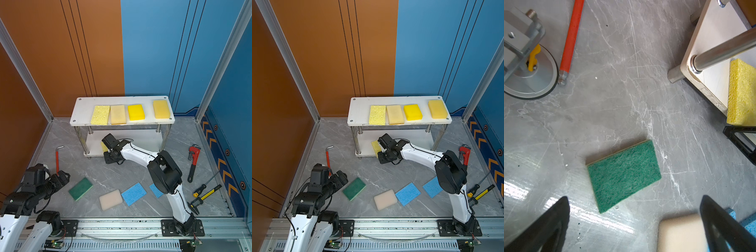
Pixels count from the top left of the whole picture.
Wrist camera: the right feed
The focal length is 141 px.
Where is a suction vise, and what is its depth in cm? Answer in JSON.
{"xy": [504, 50], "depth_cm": 11.1}
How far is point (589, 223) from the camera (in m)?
0.212
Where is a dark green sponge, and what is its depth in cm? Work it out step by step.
Position in the image: (624, 175)
Endpoints: (592, 188), (657, 163)
Apparent span = sqrt((657 - 592)**2 + (188 - 163)**2) = 70 px
True span ~ 11.2 cm
Depth = focal length * true span / apparent span = 141 * 11.2 / 70 = 22.6 cm
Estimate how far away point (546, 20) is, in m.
0.197
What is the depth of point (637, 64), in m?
0.260
